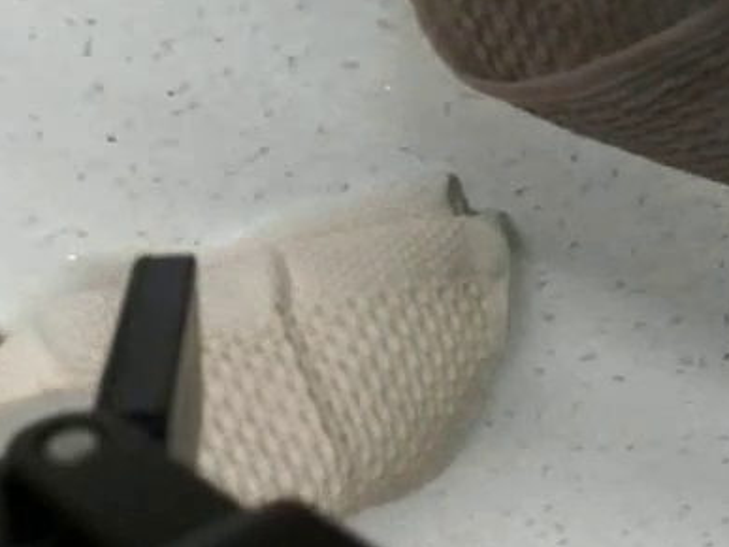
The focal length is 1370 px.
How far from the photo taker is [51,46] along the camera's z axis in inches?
13.17

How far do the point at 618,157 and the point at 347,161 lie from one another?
7.0cm

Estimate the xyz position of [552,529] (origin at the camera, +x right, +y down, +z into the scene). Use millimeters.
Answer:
(57, 77, 432)

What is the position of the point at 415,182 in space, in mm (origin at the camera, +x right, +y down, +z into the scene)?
(13, -24, 359)

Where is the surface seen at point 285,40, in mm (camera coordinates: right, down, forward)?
(-20, -58, 335)

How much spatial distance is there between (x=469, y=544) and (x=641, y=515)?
53 mm

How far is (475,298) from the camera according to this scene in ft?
1.181

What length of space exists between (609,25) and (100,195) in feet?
0.457

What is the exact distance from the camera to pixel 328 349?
0.340 meters

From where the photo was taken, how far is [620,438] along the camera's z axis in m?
0.412

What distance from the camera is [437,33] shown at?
0.308 m

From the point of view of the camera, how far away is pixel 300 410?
13.05 inches

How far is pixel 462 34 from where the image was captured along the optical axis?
310mm

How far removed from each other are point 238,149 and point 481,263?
0.229 ft

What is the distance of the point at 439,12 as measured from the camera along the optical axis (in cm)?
31.2

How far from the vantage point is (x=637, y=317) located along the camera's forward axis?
38.6 centimetres

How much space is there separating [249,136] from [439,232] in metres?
0.055
